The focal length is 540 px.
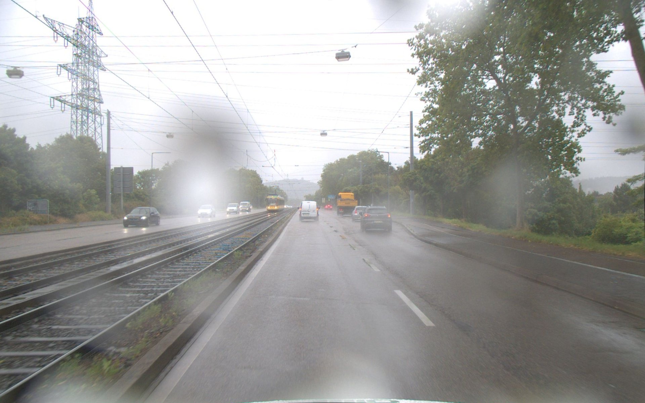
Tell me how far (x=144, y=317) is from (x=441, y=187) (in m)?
39.8

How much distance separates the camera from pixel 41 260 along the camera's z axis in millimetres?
15929

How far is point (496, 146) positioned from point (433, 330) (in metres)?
20.3

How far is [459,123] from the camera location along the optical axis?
75.6 feet

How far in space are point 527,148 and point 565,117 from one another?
3125 millimetres

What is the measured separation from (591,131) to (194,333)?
2176cm

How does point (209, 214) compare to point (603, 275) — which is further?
point (209, 214)

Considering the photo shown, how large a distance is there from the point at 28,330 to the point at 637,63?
14.2 m

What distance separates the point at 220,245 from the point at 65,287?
12.3 metres

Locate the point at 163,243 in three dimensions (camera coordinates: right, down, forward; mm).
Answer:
(-7786, 2052, 25676)

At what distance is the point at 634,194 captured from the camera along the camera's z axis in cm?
3712

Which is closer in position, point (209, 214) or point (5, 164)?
point (5, 164)

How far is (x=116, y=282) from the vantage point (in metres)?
12.2

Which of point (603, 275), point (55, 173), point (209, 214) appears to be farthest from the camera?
point (209, 214)

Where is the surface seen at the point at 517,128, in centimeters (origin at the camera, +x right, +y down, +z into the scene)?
(821, -288, 2344)

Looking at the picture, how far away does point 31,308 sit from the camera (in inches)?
344

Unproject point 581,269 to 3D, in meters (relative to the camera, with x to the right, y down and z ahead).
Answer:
(5.70, 1.53, 12.19)

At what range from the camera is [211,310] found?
7.61 metres

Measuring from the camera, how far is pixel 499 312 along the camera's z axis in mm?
8196

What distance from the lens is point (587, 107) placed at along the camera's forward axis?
904 inches

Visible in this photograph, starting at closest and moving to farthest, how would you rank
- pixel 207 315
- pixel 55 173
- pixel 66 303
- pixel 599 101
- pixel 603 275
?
pixel 207 315 → pixel 66 303 → pixel 603 275 → pixel 599 101 → pixel 55 173

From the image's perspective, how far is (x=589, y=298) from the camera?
30.8 feet

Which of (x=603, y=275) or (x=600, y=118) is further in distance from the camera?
(x=600, y=118)
